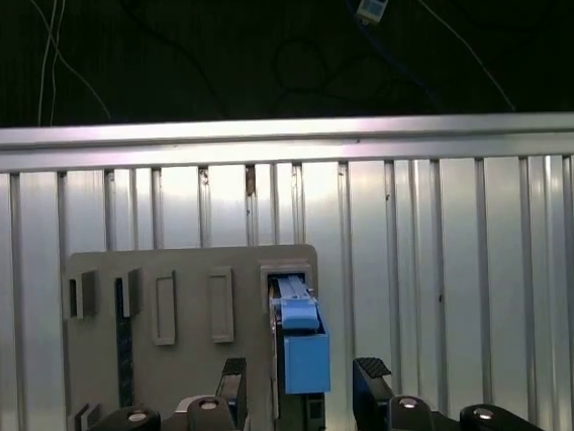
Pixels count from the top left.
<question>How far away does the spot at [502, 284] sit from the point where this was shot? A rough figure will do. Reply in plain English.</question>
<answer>The range from the camera to the spot at [502, 284] is 346 millimeters.</answer>
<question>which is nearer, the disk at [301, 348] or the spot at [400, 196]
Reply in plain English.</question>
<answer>The disk at [301, 348] and the spot at [400, 196] differ in depth, and the closer of them is the disk at [301, 348].</answer>
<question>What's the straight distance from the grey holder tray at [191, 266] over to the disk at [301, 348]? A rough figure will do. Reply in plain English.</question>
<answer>The real-world distance between the grey holder tray at [191, 266] and the disk at [301, 348] is approximately 169 millimeters.</answer>
